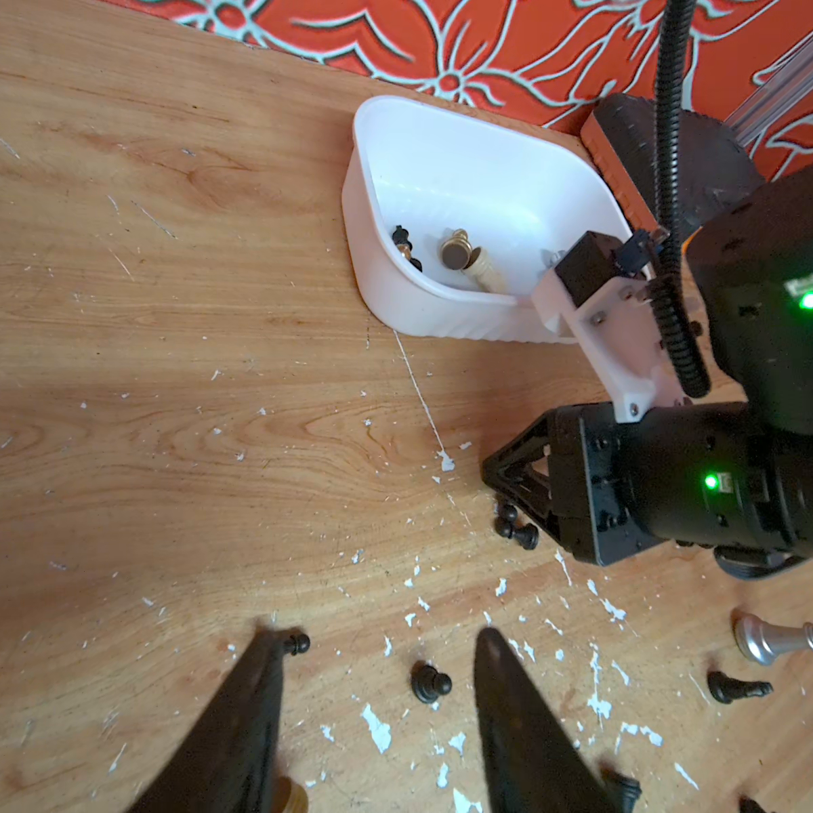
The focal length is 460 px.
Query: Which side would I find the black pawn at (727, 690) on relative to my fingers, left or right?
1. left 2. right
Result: 2
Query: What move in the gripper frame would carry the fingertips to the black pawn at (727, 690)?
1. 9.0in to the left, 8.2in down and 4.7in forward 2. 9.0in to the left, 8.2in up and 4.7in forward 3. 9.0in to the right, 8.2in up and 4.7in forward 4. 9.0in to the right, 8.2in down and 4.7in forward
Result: 4
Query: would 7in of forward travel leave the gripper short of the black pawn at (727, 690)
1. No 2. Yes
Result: 1
